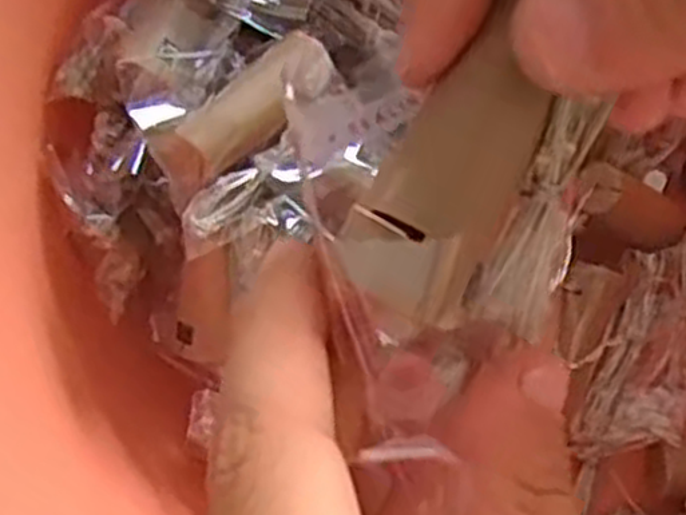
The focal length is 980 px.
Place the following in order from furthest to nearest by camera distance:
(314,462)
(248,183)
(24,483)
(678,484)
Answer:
(678,484) > (248,183) > (24,483) > (314,462)

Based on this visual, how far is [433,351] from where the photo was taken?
135 millimetres

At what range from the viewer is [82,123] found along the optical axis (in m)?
0.292

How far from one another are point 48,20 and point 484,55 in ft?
0.625

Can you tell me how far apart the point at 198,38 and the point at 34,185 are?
6.4 cm

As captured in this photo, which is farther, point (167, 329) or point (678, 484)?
point (678, 484)

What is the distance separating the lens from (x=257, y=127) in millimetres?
278

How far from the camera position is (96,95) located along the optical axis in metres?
0.289

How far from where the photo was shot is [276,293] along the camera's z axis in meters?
0.134

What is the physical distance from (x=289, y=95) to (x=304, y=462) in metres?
0.178

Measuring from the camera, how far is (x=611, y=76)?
129 millimetres

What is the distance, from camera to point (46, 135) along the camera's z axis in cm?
28.8

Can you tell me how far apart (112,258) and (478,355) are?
7.16 inches

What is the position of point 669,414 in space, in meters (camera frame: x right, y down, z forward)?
(0.106, 0.051, 0.318)

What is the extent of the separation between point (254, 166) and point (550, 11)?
156 millimetres

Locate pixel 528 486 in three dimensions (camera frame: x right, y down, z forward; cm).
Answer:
(2.5, 3.1, 13.3)

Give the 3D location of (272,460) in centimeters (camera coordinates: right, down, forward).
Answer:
(-0.8, 2.4, 11.7)

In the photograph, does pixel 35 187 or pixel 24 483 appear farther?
pixel 35 187

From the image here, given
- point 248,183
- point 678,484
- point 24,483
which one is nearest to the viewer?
point 24,483

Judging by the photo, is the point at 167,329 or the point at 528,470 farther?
the point at 167,329

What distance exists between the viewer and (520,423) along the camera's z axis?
13.5cm

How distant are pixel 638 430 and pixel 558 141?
0.690 feet

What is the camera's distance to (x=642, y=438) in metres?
0.325
